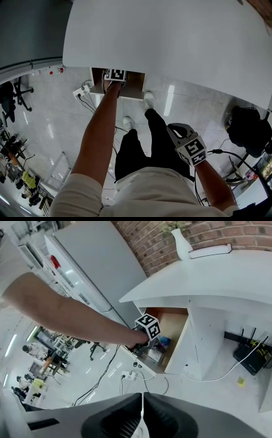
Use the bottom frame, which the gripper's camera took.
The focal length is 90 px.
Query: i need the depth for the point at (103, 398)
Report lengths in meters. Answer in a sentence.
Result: In this image, the depth of the point at (103, 398) is roughly 1.066 meters.
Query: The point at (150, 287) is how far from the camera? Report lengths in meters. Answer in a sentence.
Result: The estimated depth of the point at (150, 287) from the camera is 0.389 meters.
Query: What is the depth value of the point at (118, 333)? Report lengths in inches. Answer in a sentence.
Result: The point at (118, 333) has a depth from the camera of 11.7 inches.
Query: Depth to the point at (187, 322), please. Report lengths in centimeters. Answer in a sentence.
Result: Measured from the camera, the point at (187, 322) is 32.6 centimeters away.
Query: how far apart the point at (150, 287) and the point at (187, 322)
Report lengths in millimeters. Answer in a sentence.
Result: The Euclidean distance from the point at (150, 287) to the point at (187, 322) measures 204 millimeters.
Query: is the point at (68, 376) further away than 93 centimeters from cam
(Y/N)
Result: Y.
